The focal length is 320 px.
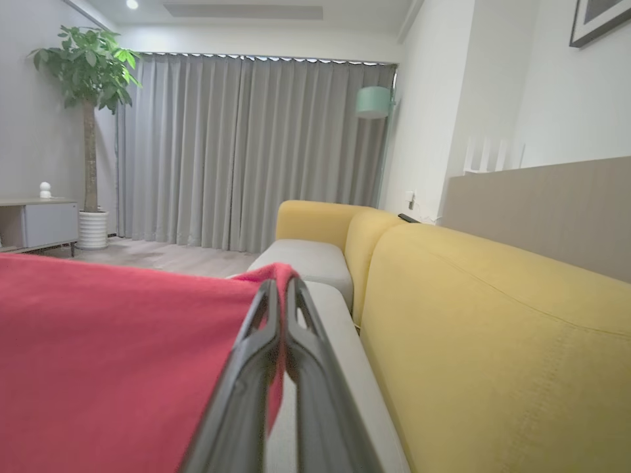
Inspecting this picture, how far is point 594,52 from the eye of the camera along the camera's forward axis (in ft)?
3.713

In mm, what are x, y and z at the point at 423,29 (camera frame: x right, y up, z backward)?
(744, 1435, -2428)

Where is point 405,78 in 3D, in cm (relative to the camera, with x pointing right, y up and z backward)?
(74.0, 131.9, -290.1)

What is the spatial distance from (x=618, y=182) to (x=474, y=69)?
1.077m

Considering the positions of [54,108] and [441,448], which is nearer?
[441,448]

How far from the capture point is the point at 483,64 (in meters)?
1.515

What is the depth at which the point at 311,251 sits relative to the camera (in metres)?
2.121

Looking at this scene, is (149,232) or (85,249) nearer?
(85,249)

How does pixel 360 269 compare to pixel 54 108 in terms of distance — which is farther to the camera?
pixel 54 108

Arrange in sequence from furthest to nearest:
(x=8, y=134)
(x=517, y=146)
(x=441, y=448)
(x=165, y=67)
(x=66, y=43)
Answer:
(x=165, y=67) → (x=66, y=43) → (x=8, y=134) → (x=517, y=146) → (x=441, y=448)

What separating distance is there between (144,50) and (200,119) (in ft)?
3.037

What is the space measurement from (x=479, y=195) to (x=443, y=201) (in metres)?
0.346

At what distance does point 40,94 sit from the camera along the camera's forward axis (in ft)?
8.025

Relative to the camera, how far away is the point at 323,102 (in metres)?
3.391

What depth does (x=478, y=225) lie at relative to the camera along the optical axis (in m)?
1.213

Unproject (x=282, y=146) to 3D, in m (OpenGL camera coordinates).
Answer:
(-0.353, 0.940, -3.447)

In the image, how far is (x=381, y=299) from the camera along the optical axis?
1.081 metres

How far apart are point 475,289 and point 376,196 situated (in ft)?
9.851

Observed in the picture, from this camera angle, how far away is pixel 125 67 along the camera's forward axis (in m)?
2.818

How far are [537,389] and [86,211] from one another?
3.523 meters

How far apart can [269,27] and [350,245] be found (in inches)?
97.73

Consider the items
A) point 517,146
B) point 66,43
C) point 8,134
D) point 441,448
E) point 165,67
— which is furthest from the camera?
point 165,67

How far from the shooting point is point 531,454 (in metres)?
0.349
